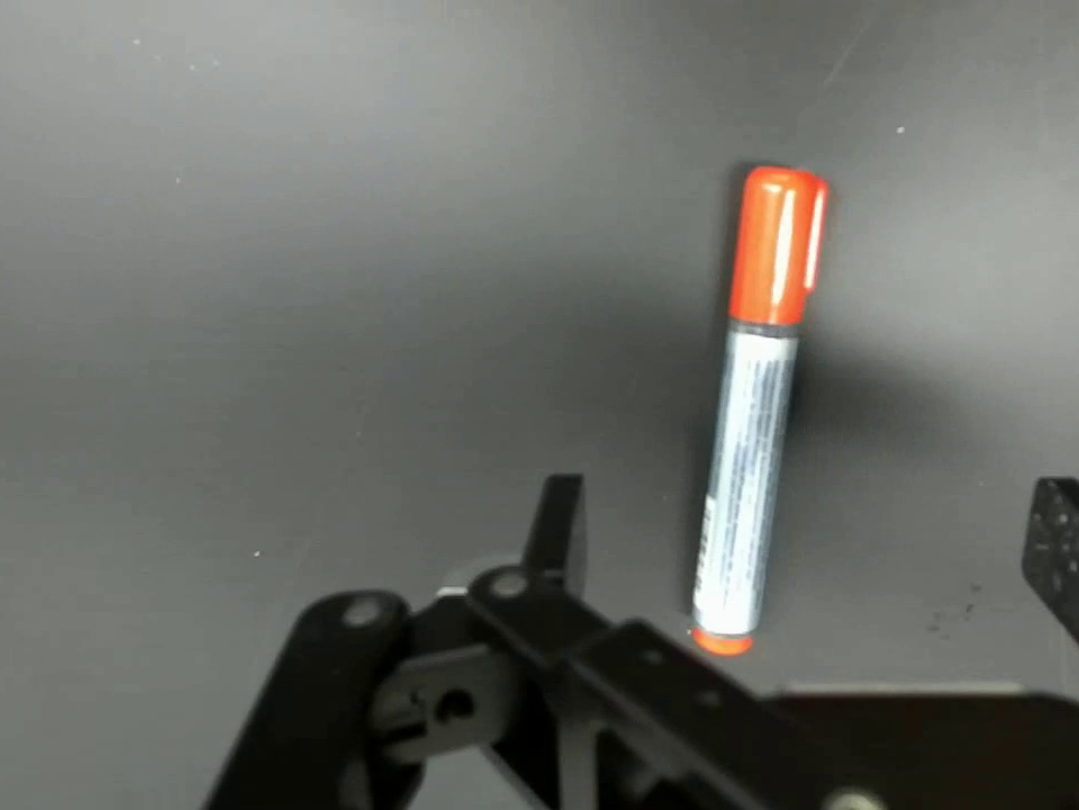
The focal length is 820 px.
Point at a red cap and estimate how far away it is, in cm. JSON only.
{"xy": [785, 192], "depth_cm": 19.2}
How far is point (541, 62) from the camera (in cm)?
20.2
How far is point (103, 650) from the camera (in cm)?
26.0
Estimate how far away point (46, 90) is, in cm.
21.0
